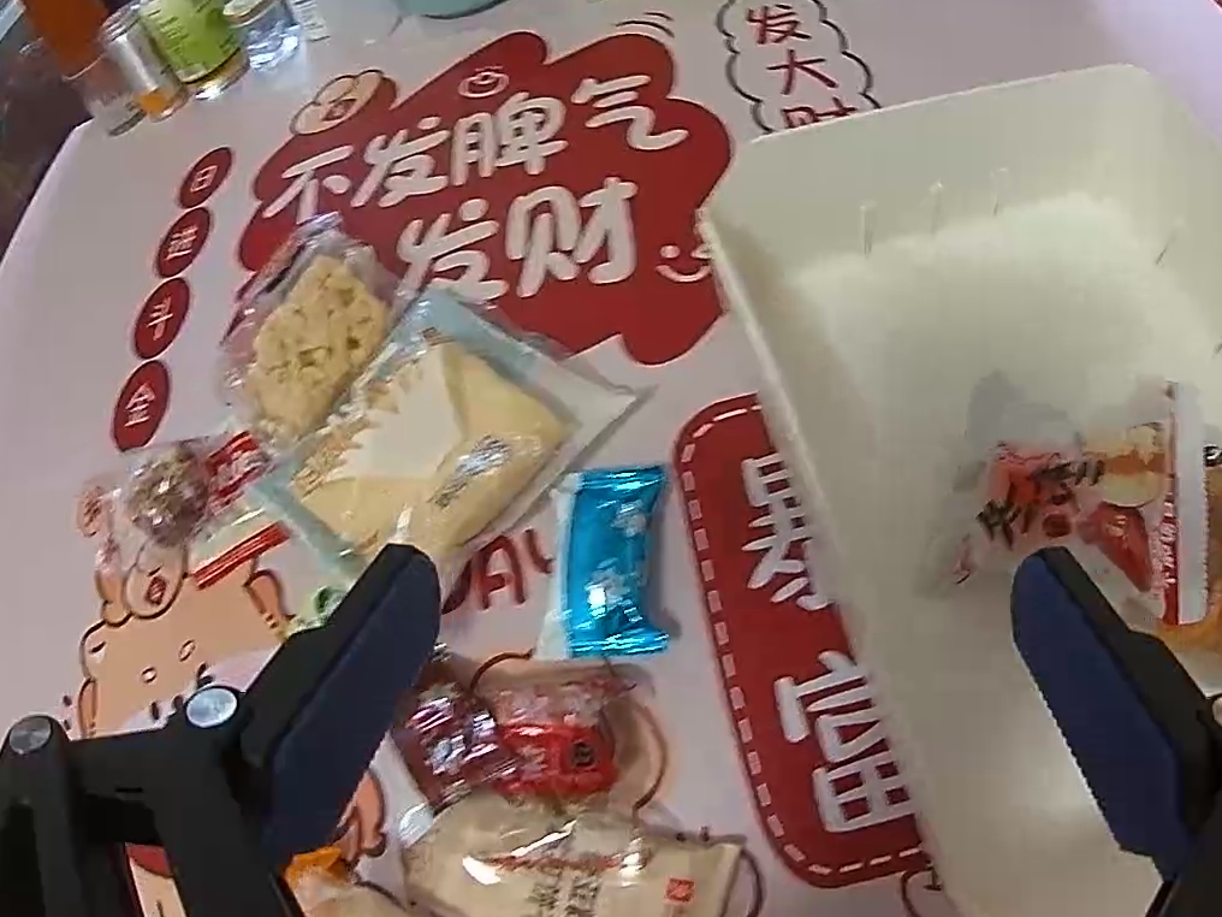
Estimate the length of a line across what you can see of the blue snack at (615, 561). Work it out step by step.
Actual size ~ 3.4 cm
Endpoints: (560, 563), (649, 561)
Apparent size = sqrt((649 - 560)**2 + (563 - 561)**2) = 89 px
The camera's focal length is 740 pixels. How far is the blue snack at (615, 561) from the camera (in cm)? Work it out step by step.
Depth = focal length * actual size / apparent size = 740 * 3.4 / 89 = 28.3 cm
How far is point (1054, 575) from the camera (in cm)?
9.6
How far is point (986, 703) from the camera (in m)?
0.239
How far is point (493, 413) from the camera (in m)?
0.296
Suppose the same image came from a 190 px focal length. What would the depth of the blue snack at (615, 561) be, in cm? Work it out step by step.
Depth = focal length * actual size / apparent size = 190 * 3.4 / 89 = 7.3 cm
